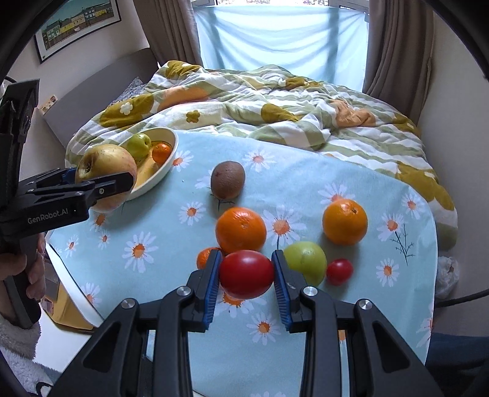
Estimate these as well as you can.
### What width must the gripper clear to close on the brown kiwi at column 228, row 174, in millimeters? Number only.
47

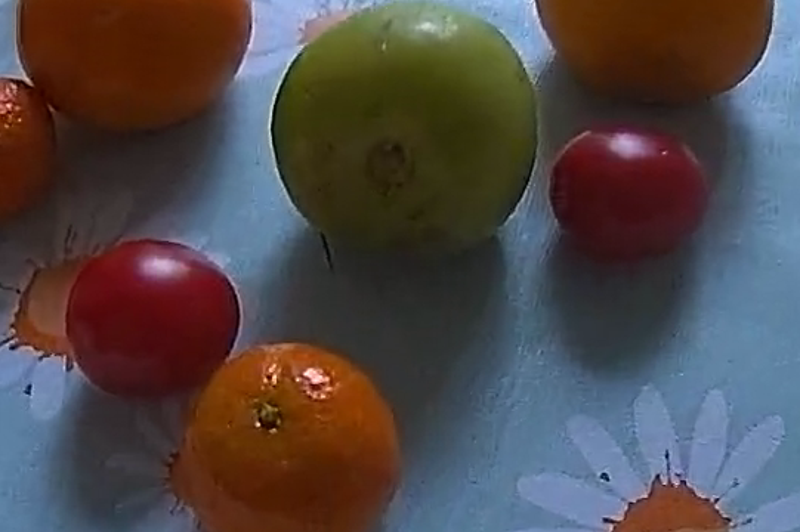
### What width must the gripper clear to close on the green apple at column 404, row 121, in millimeters? Number only.
51

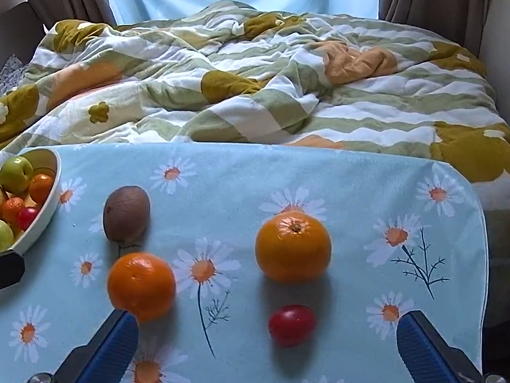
### What width must the gripper clear to close on the small orange at column 291, row 244, in millimeters? Number only.
57

